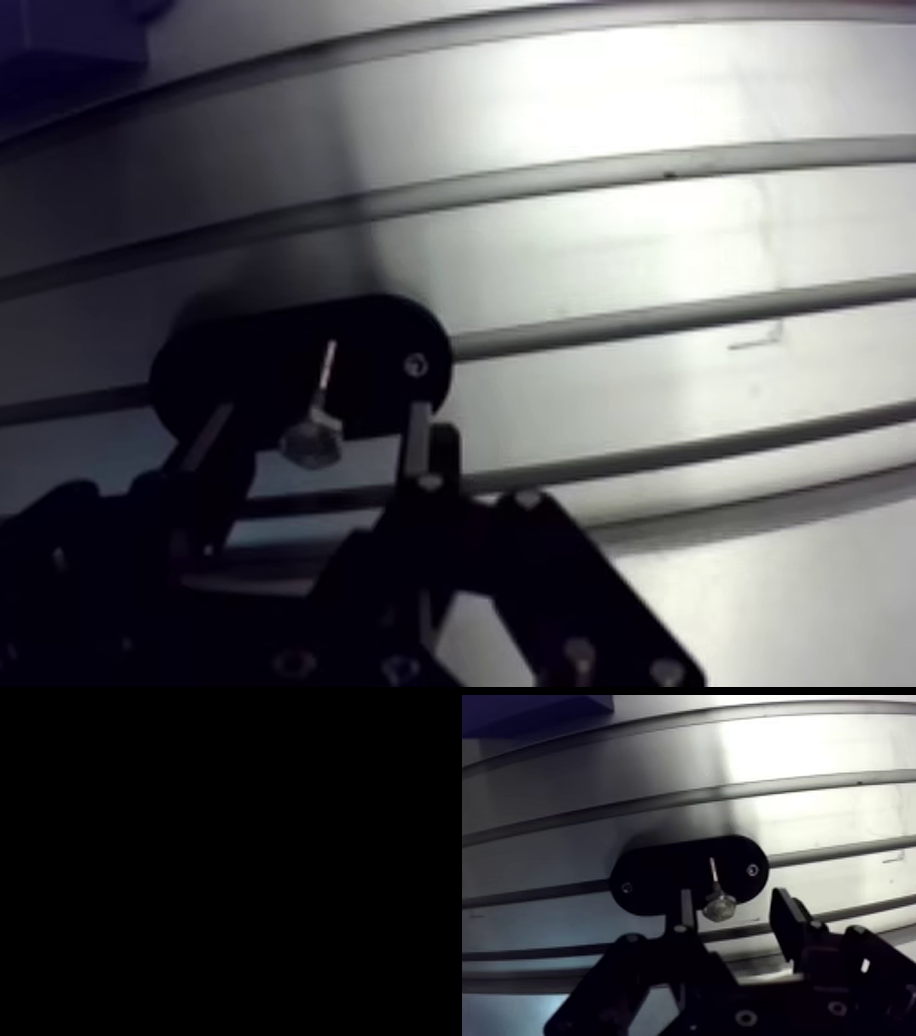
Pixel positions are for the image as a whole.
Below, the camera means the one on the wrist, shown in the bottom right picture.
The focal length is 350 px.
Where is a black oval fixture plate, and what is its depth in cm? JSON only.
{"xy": [685, 876], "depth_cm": 22.0}
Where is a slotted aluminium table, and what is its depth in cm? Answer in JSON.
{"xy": [817, 813], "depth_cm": 21.6}
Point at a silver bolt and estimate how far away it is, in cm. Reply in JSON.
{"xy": [718, 907], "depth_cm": 18.4}
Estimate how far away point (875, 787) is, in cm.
20.8
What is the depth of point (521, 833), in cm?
22.8
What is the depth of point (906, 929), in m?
0.242
